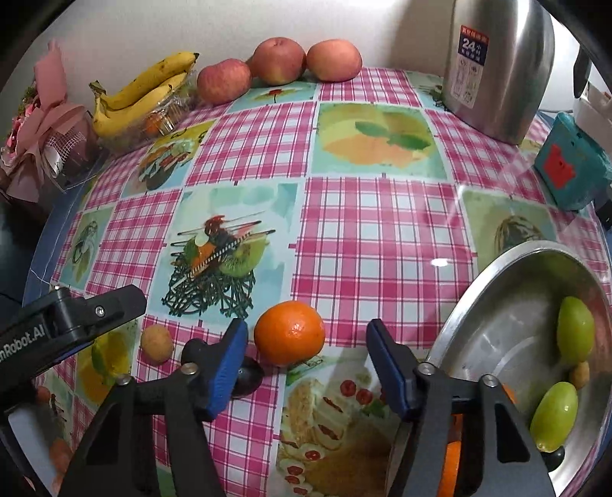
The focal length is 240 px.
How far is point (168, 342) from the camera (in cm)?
13.5
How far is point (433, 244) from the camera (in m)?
0.14
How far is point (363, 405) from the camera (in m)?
0.11
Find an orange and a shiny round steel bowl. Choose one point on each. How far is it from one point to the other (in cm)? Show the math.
Orange: at (290, 332), depth ≈ 10.5 cm
Shiny round steel bowl: at (500, 330), depth ≈ 11.1 cm
Offset across the image ≈ 13.7 cm
Depth offset = 11.1 − 10.5 = 0.6 cm
Straight-line distance = √(offset across the image² + depth offset²) = √(13.7² + 0.6²) = 13.7 cm
